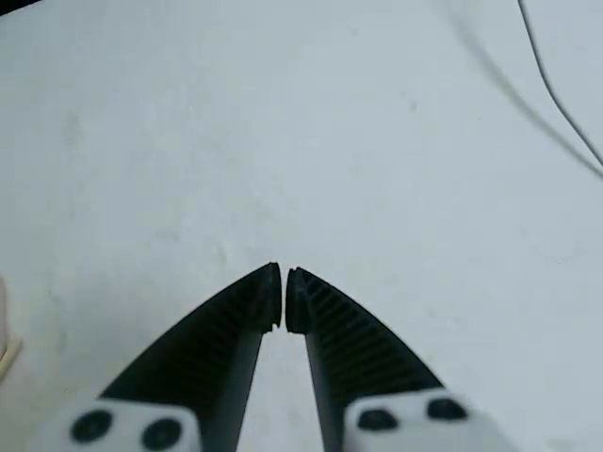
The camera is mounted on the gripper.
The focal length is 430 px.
> what depth is the surface at (38, 390) at
(in inches)
I'd say 10 inches.
> what depth is the surface at (252, 131) at
(in inches)
I'd say 12 inches.
> what depth is the surface at (349, 119) at
(in inches)
I'd say 12 inches.
> what depth is the surface at (24, 334) at
(in inches)
I'd say 10 inches.
> what depth is the surface at (83, 310) at
(in inches)
I'd say 11 inches.
